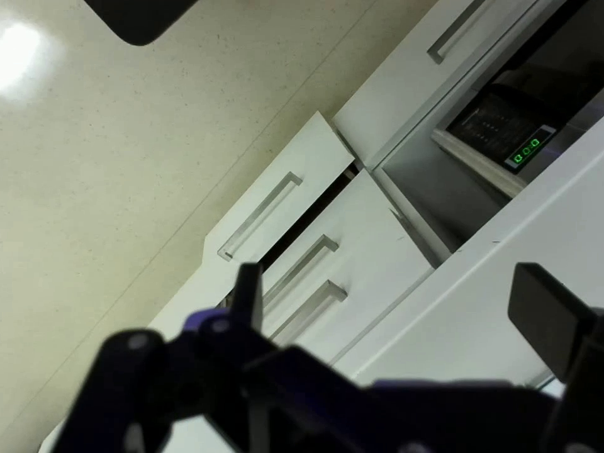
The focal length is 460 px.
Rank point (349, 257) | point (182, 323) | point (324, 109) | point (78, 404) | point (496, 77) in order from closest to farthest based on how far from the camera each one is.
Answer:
point (78, 404) < point (349, 257) < point (496, 77) < point (182, 323) < point (324, 109)

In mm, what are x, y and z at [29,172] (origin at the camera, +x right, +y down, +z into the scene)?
(-755, -151, 1277)

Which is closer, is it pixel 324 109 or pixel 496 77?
pixel 496 77

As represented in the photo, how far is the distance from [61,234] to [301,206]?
2.779 feet

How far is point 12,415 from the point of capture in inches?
66.76

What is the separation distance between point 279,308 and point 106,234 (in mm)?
851

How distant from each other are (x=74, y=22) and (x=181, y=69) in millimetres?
269

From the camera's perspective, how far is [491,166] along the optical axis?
2.053ft

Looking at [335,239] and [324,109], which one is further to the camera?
[324,109]

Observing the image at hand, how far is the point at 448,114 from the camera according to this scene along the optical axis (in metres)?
0.858

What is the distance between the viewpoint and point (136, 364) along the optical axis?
9.9 centimetres

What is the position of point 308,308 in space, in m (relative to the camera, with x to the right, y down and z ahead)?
(0.009, 0.108, 0.606)

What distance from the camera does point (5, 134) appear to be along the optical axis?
1.225 m

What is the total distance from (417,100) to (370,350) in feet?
1.869

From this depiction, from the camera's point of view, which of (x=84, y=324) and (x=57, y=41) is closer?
(x=57, y=41)

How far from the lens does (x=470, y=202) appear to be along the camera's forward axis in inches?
35.45

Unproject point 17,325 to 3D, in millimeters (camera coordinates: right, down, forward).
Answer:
(-924, 322, 1492)

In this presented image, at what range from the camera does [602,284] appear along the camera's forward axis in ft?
1.654

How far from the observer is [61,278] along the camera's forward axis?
143.4 centimetres

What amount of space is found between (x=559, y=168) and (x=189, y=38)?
3.261 ft

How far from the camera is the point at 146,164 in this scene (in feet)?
4.289

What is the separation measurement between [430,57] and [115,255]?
1058mm

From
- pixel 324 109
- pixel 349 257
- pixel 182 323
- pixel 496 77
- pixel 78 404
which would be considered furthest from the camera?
pixel 324 109
